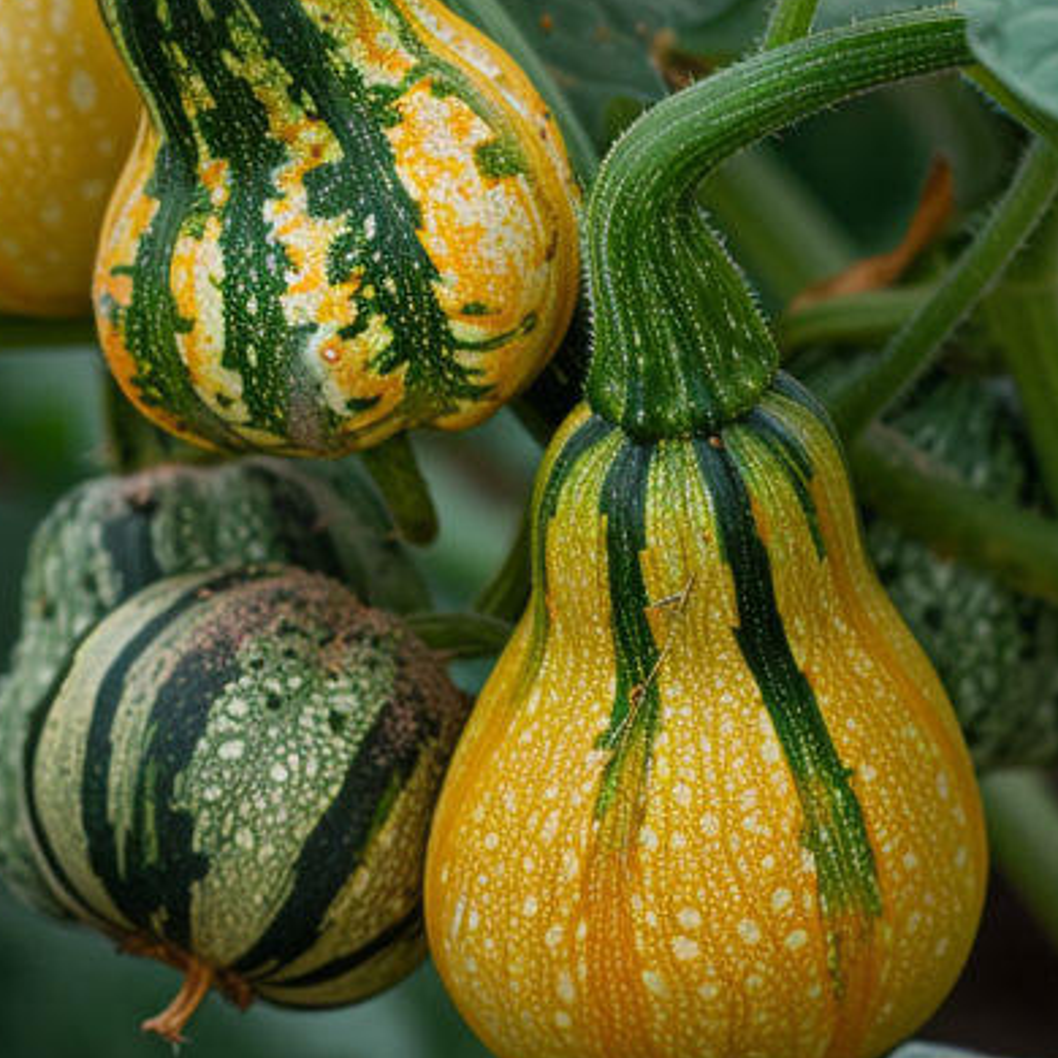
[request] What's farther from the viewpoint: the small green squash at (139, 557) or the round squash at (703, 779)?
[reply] small green squash
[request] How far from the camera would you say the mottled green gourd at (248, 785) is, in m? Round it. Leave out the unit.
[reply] 0.52
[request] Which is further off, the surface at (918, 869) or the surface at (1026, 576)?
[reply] surface at (1026, 576)
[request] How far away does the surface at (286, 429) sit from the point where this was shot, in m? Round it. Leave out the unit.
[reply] 0.50
